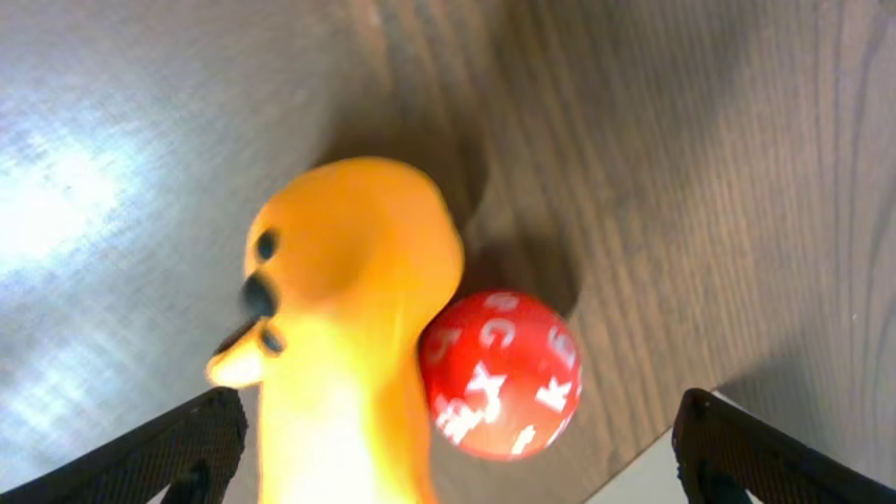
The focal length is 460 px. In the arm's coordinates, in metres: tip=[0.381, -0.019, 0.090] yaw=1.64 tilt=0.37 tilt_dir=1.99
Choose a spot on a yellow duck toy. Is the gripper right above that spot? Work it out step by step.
Yellow duck toy: pixel (356, 249)
Going straight down, the gripper lands at: (397, 322)
Gap right in the image ≈ -0.010 m
Gap up in the image ≈ 0.023 m
Image right, in the arm's axes = (cos(yaw), sin(yaw)) = (cos(1.64), sin(1.64)) = (-0.069, 0.998)
Image up, in the arm's axes = (-sin(yaw), cos(yaw)) = (-0.998, -0.069)
Move = gap right × image right + gap up × image up = -0.010 × (-0.069, 0.998) + 0.023 × (-0.998, -0.069) = (-0.022, -0.012) m
Goal = tip + move = (0.381, -0.019) + (-0.022, -0.012) = (0.359, -0.031) m
Length of the move = √((-0.022)² + (-0.012)²) = 0.025 m
Lined up (within 0.02 m)? 0.025 ≥ 0.02, so no
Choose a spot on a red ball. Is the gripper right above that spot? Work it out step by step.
Red ball: pixel (499, 352)
Going straight down, the gripper lands at: (397, 322)
Gap right in the image ≈ 0.038 m
Gap up in the image ≈ -0.022 m
Image right, in the arm's axes = (cos(yaw), sin(yaw)) = (cos(1.64), sin(1.64)) = (-0.069, 0.998)
Image up, in the arm's axes = (-sin(yaw), cos(yaw)) = (-0.998, -0.069)
Move = gap right × image right + gap up × image up = 0.038 × (-0.069, 0.998) + (-0.022) × (-0.998, -0.069) = (0.019, 0.039) m
Goal = tip + move = (0.381, -0.019) + (0.019, 0.039) = (0.400, 0.020) m
Length of the move = √(0.019² + 0.039²) = 0.043 m
Lined up (within 0.02 m)? 0.043 ≥ 0.02, so no
